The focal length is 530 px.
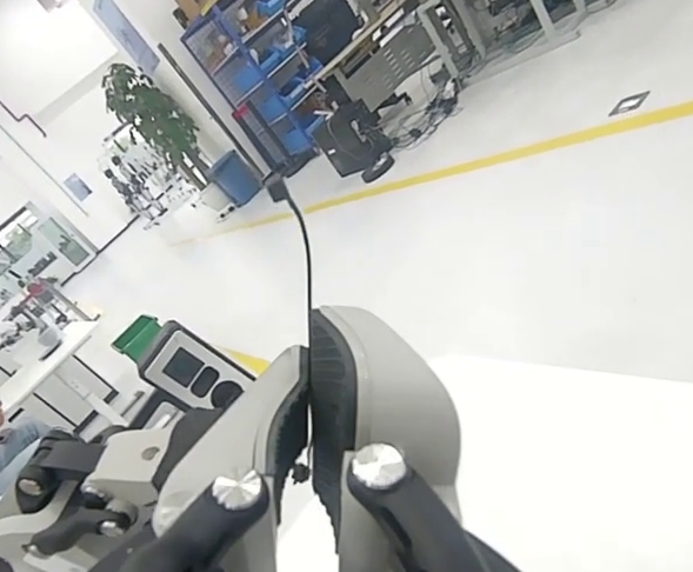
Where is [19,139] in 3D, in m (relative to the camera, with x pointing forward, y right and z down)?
(5.837, -3.715, -1.616)

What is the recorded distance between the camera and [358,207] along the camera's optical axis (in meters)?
3.330

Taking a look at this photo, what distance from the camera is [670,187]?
1733 mm

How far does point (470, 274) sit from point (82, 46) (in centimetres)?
601.0

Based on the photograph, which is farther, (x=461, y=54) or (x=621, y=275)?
(x=461, y=54)

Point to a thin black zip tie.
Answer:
[308, 266]

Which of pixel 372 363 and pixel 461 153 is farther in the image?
pixel 461 153

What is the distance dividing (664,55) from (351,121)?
1.864m

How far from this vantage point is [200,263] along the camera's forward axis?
4481 millimetres

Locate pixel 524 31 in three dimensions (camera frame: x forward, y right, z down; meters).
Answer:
(3.927, 1.192, -1.710)

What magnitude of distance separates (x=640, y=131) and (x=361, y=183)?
185.8 centimetres

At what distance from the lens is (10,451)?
1.944 m

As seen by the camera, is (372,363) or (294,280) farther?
(294,280)

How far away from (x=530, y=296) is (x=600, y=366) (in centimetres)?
41.9

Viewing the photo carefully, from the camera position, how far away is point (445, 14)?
4.126m

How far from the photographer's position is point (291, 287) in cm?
294.0

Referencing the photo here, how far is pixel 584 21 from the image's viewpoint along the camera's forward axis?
3408 mm

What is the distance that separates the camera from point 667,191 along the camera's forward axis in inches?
68.13
